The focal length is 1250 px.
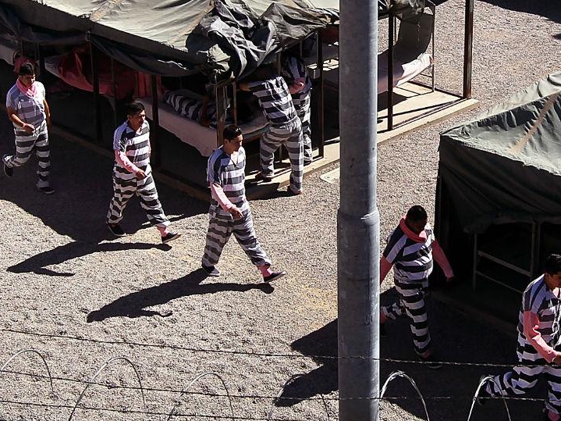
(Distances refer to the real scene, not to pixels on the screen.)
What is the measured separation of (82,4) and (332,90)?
3525 millimetres

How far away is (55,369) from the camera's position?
33.0ft

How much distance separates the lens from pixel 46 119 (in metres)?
13.1

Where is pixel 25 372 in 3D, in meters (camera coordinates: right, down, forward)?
(-1.95, 1.23, 9.99)

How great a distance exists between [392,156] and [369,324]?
8.07m

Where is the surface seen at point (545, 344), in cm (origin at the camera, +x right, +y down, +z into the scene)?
(188, 95, 886)

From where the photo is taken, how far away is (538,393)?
381 inches

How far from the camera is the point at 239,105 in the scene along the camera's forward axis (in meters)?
13.8

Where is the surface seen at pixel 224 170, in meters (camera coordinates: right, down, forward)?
(-0.48, -0.35, 10.93)

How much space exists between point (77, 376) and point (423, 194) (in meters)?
4.58

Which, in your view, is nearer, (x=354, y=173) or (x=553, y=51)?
(x=354, y=173)

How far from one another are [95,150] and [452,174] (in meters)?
5.18

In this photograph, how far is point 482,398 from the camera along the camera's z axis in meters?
9.65

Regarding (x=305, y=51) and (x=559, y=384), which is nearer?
(x=559, y=384)

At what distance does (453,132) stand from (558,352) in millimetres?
2525

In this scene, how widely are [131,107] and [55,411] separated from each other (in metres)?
3.36

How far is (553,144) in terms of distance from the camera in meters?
10.2

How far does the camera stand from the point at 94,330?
420 inches

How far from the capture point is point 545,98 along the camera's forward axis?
10480 millimetres

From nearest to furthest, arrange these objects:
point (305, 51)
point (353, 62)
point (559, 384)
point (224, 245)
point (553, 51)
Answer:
1. point (353, 62)
2. point (559, 384)
3. point (224, 245)
4. point (305, 51)
5. point (553, 51)

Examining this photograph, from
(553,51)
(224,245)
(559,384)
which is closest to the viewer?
(559,384)

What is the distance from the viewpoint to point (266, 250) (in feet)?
39.4

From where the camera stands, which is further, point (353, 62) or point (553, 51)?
point (553, 51)
